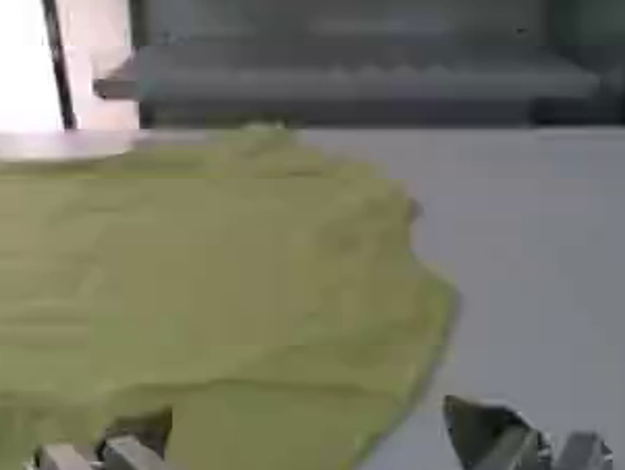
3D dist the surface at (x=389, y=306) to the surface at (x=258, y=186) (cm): 22.0
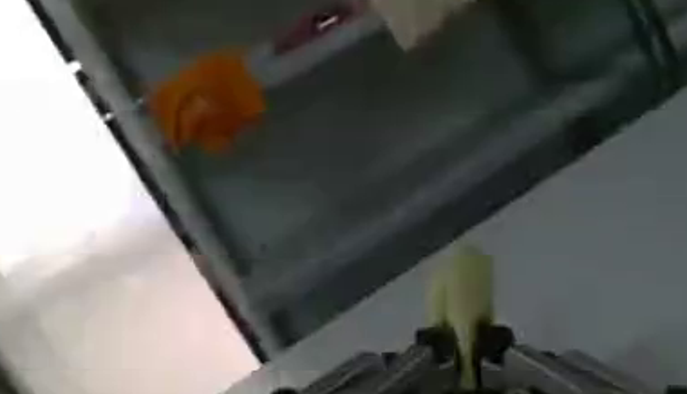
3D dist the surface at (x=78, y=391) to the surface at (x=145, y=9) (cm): 101.1
